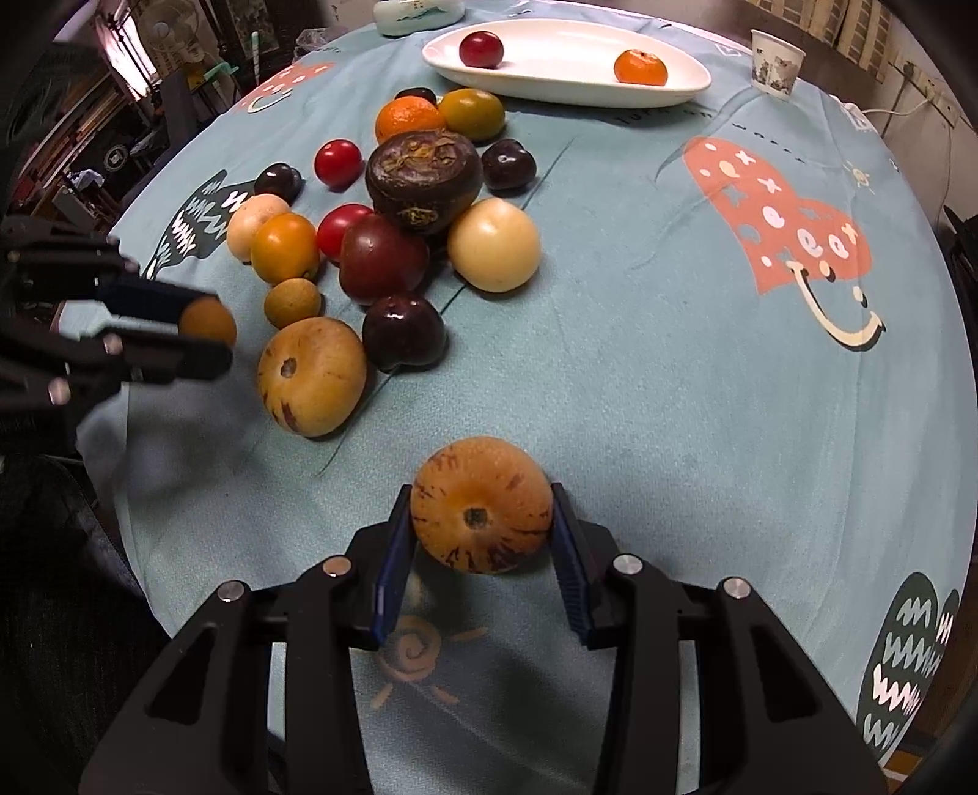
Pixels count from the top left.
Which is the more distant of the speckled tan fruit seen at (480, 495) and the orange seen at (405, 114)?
orange
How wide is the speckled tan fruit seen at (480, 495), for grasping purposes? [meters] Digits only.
0.039
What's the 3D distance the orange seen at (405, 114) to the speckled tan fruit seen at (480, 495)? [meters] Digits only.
0.206
